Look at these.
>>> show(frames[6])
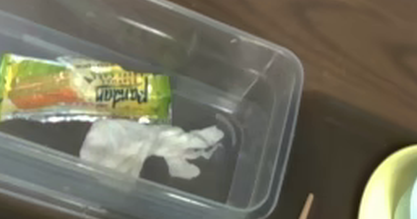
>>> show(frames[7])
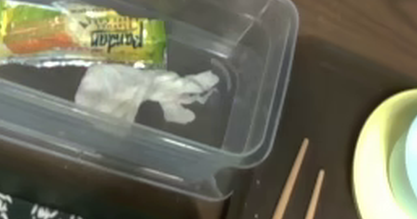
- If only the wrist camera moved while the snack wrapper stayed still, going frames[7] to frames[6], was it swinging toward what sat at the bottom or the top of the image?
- the top
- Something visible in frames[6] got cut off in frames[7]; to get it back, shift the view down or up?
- up
